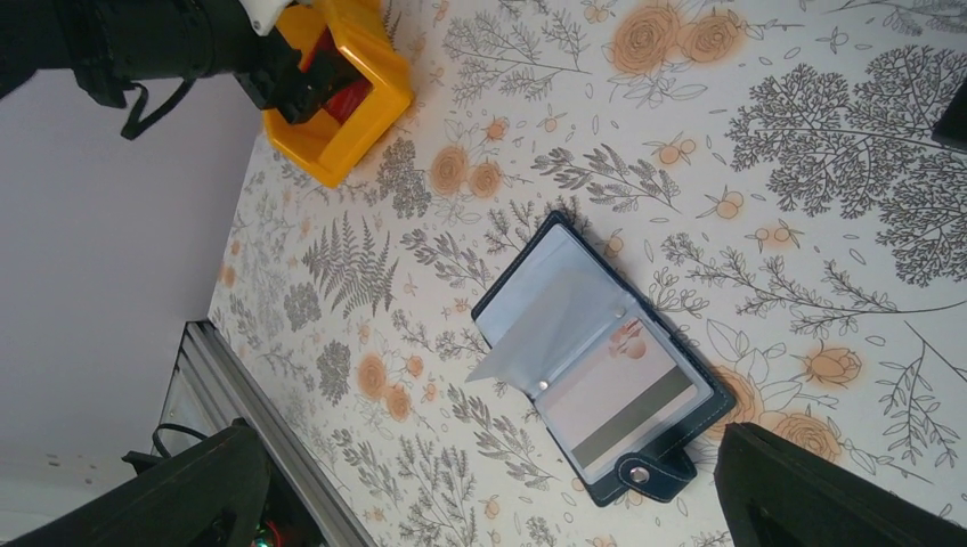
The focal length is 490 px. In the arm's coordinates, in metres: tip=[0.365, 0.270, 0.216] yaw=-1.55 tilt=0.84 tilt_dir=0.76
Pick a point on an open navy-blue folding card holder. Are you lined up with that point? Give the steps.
Open navy-blue folding card holder: at (549, 301)
Going straight down, the gripper lands at: (739, 384)
Error right in the image ≈ -0.088 m
Error up in the image ≈ 0.046 m
Image right, in the arm's axes = (cos(yaw), sin(yaw)) = (cos(-1.55), sin(-1.55)) = (0.021, -1.000)
Image up, in the arm's axes = (-sin(yaw), cos(yaw)) = (1.000, 0.021)
Move = error right * image right + error up * image up = -0.088 * (0.021, -1.000) + 0.046 * (1.000, 0.021) = (0.044, 0.089) m
Goal = tip + move = (0.365, 0.270) + (0.044, 0.089) = (0.409, 0.359) m
Length of the move = sqrt(0.044^2 + 0.089^2) = 0.099 m
Lined up (within 0.02 m)? 0.099 >= 0.02, so no
